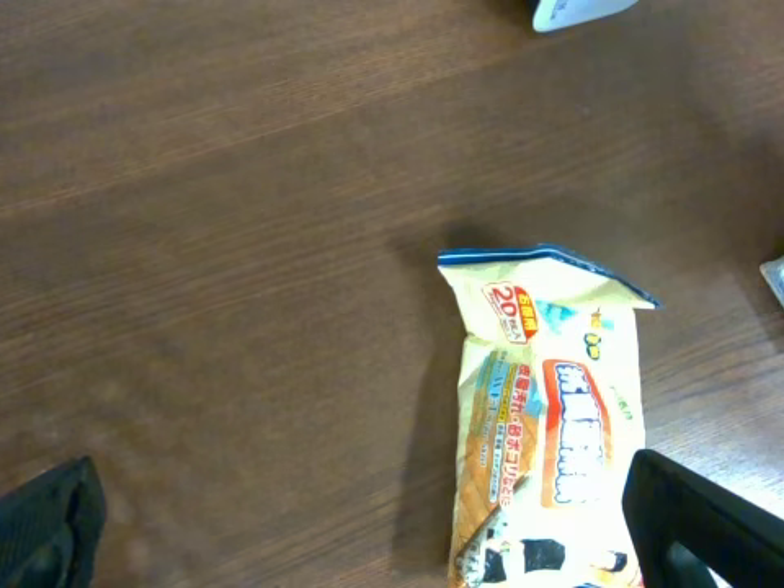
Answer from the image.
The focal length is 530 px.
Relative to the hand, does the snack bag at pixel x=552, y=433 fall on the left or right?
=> right
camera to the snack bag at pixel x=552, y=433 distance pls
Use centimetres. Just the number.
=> 29.3
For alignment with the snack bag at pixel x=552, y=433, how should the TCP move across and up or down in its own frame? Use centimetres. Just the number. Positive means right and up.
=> [10.3, -12.6]
